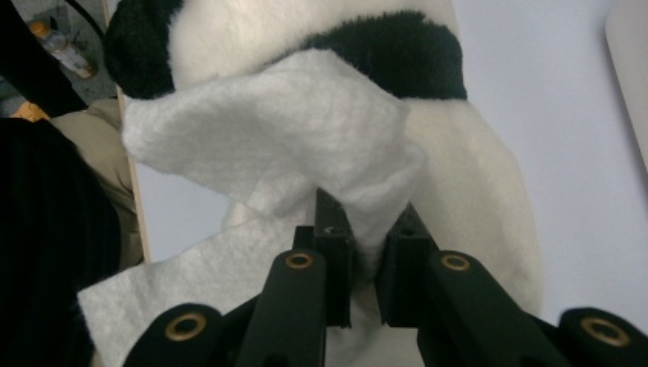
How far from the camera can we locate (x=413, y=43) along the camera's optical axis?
0.363 ft

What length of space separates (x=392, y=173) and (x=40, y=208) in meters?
0.333

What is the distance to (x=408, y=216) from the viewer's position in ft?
0.276

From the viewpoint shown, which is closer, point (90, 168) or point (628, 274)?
point (628, 274)

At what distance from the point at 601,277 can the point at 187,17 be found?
25.0 cm

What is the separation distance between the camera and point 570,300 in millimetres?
188

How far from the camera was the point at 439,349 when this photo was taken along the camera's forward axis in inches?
2.54

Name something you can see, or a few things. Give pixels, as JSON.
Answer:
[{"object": "wipe", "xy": [306, 153]}, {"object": "plush", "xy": [473, 190]}]

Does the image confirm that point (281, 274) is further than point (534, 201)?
No

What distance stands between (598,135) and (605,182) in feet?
0.111

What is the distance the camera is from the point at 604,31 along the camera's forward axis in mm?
248

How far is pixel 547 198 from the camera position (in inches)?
8.24

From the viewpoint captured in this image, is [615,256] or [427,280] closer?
[427,280]

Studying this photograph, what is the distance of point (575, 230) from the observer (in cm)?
20.2

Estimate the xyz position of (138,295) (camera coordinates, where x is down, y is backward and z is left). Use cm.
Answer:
(3.8, -11.2, 6.3)

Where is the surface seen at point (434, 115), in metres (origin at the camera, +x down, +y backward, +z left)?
(-0.024, -0.119, -0.040)

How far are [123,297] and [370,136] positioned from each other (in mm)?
98

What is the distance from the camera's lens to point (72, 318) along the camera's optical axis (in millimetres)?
289
